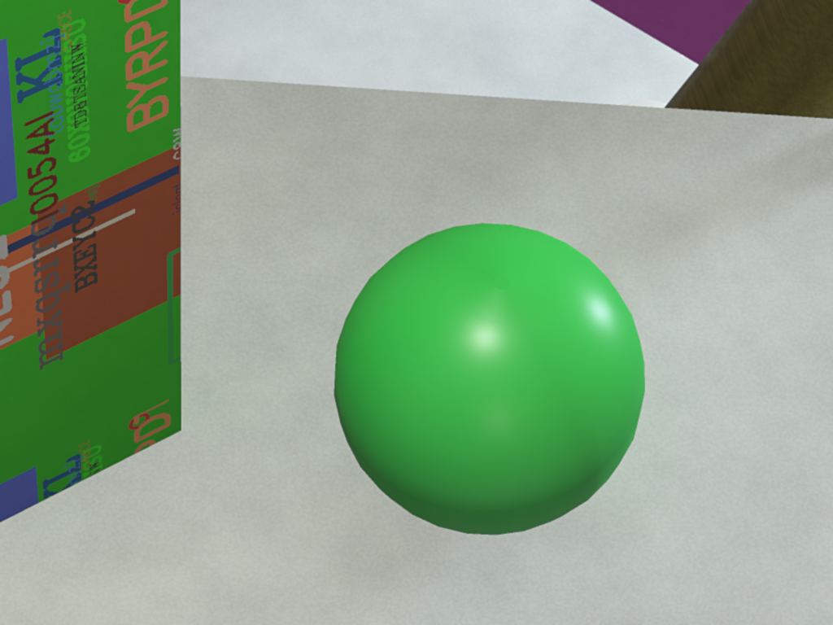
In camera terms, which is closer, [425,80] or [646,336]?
[646,336]

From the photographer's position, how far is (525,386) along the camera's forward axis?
0.679 m

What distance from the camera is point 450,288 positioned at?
2.251 ft

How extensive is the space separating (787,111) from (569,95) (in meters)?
0.325

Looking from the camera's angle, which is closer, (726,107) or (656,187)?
(656,187)

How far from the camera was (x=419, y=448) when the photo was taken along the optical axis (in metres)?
0.686

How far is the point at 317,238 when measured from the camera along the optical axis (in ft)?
2.570

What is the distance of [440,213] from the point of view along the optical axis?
2.594 feet

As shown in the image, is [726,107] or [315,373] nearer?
[315,373]

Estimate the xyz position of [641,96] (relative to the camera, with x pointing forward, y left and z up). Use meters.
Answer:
(1.247, -0.092, 0.088)

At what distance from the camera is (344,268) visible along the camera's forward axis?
30.63 inches

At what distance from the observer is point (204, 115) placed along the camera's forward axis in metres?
0.806

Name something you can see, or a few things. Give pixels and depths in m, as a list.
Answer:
- ball [489, 378]: 0.678 m

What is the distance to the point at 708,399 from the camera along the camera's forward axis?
760 mm

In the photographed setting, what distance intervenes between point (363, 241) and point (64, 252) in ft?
0.451

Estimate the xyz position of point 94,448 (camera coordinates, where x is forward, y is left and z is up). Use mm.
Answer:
(726, 76, -32)

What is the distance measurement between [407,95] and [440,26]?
453 mm

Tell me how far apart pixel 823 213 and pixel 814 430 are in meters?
0.070
